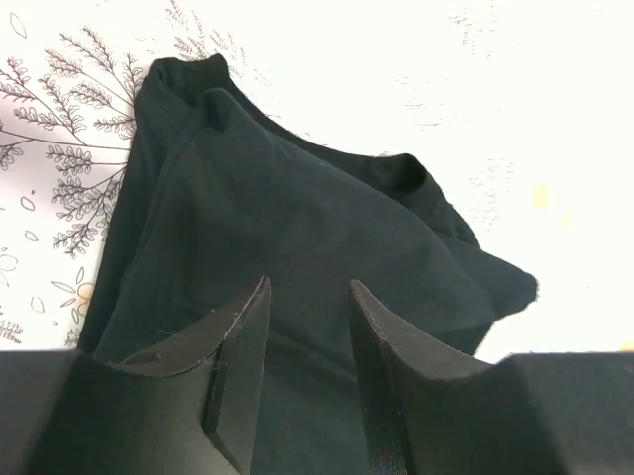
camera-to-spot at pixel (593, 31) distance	31.2 centimeters
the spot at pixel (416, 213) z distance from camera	25.9 centimeters
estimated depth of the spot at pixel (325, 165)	21.6 centimeters
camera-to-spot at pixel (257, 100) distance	21.2 centimeters
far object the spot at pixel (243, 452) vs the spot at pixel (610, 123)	The spot at pixel (610, 123)
